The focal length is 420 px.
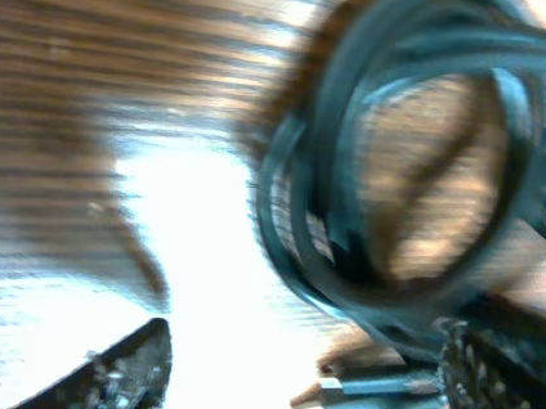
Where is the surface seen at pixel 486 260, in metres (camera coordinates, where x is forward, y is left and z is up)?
(0.113, -0.060, -0.016)

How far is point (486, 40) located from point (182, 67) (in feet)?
0.184

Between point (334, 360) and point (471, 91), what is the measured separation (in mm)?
91

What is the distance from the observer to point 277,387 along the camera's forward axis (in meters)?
0.135

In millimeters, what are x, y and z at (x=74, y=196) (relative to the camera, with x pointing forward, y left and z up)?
(82, 37, 2)

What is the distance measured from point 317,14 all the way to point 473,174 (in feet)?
0.188

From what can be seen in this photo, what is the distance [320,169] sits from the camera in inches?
3.30

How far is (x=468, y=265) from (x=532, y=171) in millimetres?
32

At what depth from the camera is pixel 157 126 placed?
0.254ft

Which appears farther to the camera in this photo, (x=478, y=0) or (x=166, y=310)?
(x=166, y=310)

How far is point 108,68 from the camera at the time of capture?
7.0 cm

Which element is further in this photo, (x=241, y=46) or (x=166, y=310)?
(x=166, y=310)

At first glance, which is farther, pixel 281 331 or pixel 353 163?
pixel 281 331

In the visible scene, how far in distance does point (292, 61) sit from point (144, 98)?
0.087 feet

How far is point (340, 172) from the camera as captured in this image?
8.4 centimetres

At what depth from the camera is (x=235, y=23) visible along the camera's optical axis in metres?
0.069

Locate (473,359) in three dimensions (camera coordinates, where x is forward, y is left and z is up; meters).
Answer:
(0.077, -0.038, -0.030)

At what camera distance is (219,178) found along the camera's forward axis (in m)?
0.086

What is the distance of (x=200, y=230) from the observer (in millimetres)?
93

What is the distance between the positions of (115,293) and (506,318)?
0.099 metres

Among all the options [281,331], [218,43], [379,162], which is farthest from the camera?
[281,331]

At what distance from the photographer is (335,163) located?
83 mm

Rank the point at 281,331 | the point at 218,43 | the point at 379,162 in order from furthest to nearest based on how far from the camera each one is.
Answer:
the point at 281,331
the point at 379,162
the point at 218,43
